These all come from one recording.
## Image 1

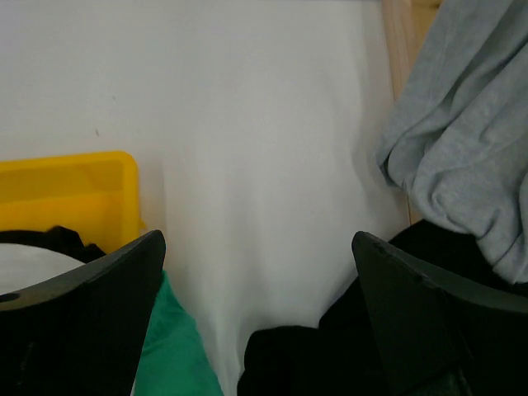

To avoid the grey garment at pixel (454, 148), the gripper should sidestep left.
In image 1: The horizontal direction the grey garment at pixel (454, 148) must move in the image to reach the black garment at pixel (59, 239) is left.
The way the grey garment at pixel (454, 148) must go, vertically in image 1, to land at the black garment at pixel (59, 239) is down.
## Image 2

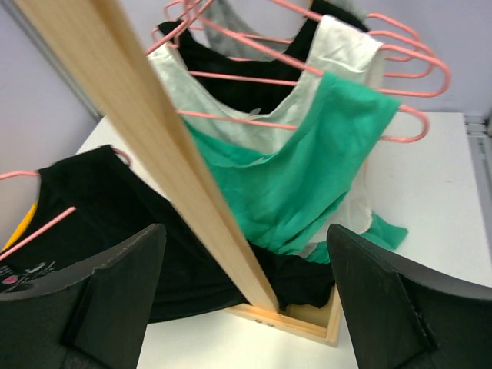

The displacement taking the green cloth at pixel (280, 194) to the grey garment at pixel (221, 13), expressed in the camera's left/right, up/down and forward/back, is 79 mm left, 250 mm up and 33 mm forward.
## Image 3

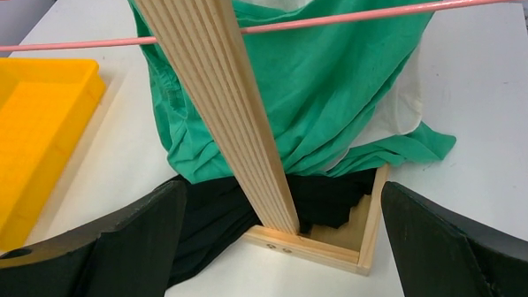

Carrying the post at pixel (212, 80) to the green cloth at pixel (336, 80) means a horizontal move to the right in the frame.
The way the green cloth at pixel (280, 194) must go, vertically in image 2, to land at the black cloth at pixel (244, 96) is up.
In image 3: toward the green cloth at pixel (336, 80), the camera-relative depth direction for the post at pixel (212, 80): farther
